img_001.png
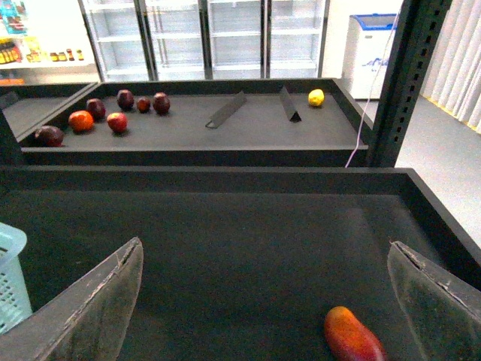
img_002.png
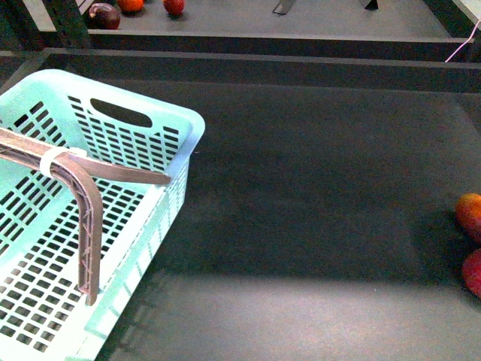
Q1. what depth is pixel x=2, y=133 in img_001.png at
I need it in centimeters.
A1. 82.0 cm.

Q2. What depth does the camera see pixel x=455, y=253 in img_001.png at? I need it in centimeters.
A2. 58.1 cm.

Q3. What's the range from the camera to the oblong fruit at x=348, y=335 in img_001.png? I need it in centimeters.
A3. 43.7 cm.

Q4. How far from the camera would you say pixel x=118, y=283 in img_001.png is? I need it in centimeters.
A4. 8.1 cm.

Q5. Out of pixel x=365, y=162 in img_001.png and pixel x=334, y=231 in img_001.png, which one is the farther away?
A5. Pixel x=365, y=162 in img_001.png.

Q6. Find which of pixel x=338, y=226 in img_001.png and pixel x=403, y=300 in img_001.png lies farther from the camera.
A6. Pixel x=338, y=226 in img_001.png.

